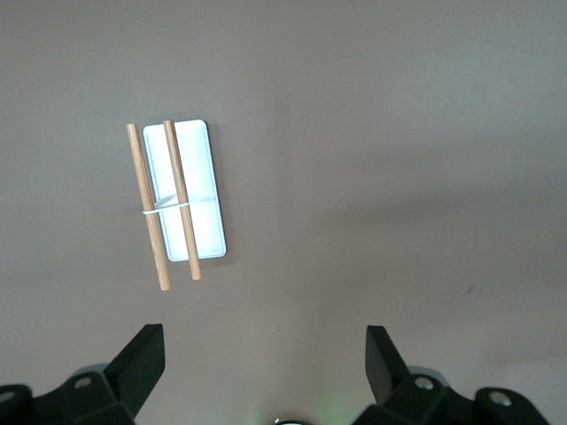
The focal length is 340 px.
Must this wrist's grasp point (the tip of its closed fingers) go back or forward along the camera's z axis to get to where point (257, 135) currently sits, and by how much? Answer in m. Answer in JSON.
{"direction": "forward", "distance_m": 0.419}

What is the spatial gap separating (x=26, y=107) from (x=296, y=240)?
510mm

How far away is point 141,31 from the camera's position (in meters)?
0.55

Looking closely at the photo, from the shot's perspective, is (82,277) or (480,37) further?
(82,277)

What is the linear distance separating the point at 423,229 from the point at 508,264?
0.594 ft

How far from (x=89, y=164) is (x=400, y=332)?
25.60 inches

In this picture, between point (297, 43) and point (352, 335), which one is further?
point (352, 335)

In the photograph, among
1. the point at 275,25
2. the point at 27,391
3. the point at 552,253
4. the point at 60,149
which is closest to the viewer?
the point at 27,391

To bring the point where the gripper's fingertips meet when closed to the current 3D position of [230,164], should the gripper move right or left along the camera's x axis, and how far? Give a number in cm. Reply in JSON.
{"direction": "left", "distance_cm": 8.5}

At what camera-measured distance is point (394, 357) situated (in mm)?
121

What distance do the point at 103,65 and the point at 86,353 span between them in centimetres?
53.8

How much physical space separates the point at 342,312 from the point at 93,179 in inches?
20.17

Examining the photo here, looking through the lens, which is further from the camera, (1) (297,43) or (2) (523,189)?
(2) (523,189)

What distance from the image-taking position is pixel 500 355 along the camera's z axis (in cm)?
67.7

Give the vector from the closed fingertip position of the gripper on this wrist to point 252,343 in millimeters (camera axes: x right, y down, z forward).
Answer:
(-55, 187, 504)

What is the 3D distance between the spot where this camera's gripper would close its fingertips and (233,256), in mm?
473

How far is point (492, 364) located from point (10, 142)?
986 mm

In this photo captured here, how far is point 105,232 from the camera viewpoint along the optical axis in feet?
2.03

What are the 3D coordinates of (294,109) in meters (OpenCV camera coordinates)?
(0.014, -0.179, 0.574)

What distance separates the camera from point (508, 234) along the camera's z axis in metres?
0.62

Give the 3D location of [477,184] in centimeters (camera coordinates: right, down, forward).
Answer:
(33.9, -5.6, 60.4)

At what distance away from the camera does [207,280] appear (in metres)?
0.64

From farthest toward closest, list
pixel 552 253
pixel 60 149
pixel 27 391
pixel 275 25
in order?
1. pixel 552 253
2. pixel 60 149
3. pixel 275 25
4. pixel 27 391

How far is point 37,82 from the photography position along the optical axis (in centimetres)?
56.3

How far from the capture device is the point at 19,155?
58.8 centimetres

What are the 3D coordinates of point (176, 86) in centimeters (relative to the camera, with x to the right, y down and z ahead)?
(-18.1, -21.5, 56.5)

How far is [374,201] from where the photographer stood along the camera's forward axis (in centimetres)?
60.9
